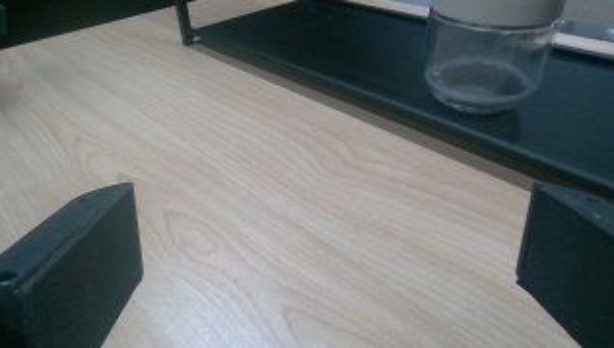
<question>Which sits closer to the camera, the spot at pixel column 508, row 286 or the jar at pixel column 492, row 37, in this frame? Answer in a sentence.</question>
<answer>Looking at the spot at pixel column 508, row 286 and the jar at pixel column 492, row 37, the camera sits closer to the spot at pixel column 508, row 286.</answer>
<question>distance camera the spot at pixel column 282, row 191
Measure in cm. Answer in a sentence.</question>
<answer>The distance between the lens and the spot at pixel column 282, row 191 is 25.8cm.</answer>
<question>Please tell me the depth of the spot at pixel column 482, row 59 as seen from the camera. Measure in cm. Answer in a sentence.</question>
<answer>The picture puts the spot at pixel column 482, row 59 at a depth of 26.6cm.</answer>
